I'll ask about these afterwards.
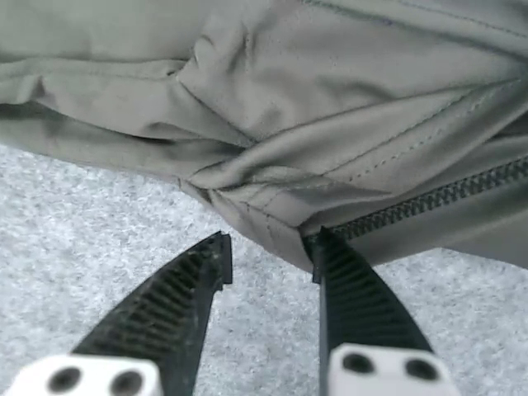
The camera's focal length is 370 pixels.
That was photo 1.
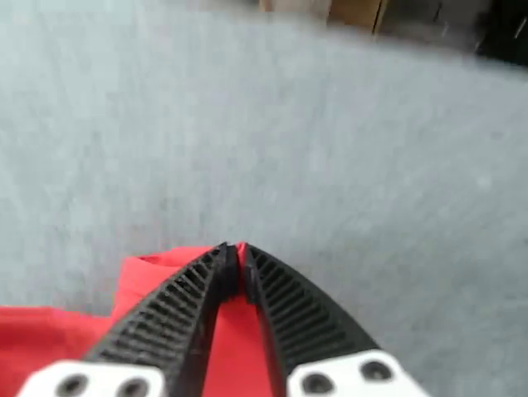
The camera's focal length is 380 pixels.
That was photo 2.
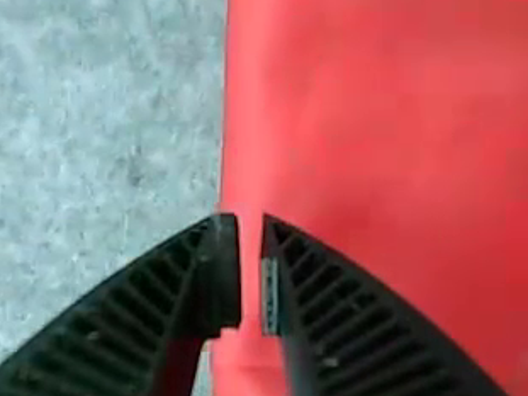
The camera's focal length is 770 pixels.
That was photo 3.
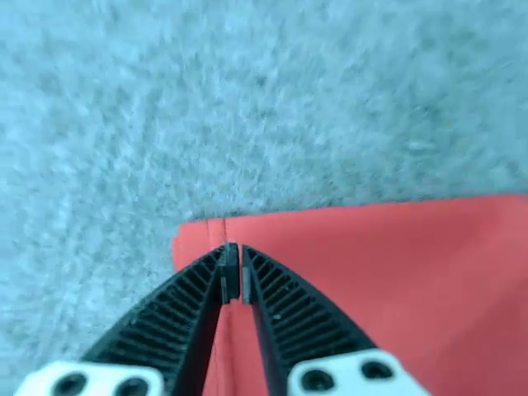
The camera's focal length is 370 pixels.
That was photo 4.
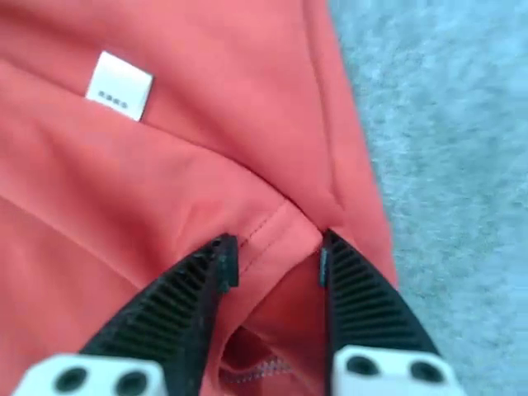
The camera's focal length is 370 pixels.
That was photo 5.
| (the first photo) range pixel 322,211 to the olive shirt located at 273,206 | 20 millimetres. |
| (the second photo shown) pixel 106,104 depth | 375 millimetres. |
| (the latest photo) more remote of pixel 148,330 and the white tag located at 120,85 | The white tag located at 120,85. |
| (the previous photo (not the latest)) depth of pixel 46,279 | 155 millimetres. |
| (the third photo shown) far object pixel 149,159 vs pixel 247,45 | Pixel 149,159. |
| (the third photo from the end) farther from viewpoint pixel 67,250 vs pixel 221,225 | Pixel 67,250. |
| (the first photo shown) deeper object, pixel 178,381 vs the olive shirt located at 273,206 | The olive shirt located at 273,206. |
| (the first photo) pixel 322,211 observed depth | 146 millimetres. |
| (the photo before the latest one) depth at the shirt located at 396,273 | 156 millimetres. |
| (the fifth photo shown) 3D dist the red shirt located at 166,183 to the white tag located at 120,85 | 35 millimetres. |
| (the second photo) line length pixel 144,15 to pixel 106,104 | 111 millimetres. |
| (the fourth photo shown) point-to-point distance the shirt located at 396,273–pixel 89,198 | 130 millimetres. |
